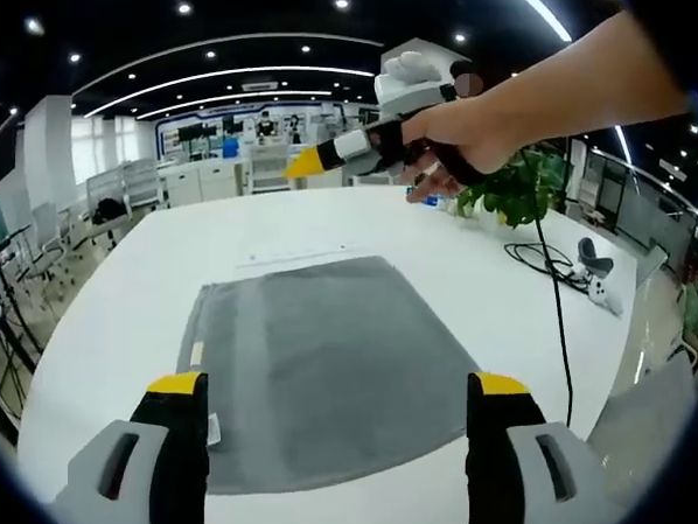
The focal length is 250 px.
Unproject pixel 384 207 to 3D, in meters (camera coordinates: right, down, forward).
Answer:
(0.128, -0.197, 0.871)

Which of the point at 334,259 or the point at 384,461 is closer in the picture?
the point at 384,461

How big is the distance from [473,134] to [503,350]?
0.987ft

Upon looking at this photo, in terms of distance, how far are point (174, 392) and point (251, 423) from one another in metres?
0.178

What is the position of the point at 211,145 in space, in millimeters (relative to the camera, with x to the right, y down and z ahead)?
(-3093, -2652, 4532)

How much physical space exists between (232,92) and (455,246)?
6.835m

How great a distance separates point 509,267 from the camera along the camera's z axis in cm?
52.2

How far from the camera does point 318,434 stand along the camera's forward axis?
0.201 metres

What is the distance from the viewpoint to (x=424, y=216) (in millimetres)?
808

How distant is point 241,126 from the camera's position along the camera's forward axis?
4.893 m

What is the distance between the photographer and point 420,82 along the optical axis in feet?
0.638

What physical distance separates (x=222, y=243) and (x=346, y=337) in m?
0.420

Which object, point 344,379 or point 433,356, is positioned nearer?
point 344,379

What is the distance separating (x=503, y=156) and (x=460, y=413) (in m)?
0.260

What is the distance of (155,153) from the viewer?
457.7 cm

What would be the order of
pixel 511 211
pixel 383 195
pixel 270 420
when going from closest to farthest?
pixel 270 420, pixel 511 211, pixel 383 195

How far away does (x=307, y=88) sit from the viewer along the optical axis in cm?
532.7

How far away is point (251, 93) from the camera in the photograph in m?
4.902

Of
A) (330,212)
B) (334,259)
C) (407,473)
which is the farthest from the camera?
(330,212)

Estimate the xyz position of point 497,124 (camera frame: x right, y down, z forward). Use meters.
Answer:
(0.108, -0.101, 0.136)

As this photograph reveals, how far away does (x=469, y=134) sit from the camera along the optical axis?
158 millimetres

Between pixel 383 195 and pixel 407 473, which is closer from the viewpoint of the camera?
pixel 407 473

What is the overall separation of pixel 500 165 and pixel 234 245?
0.564 meters
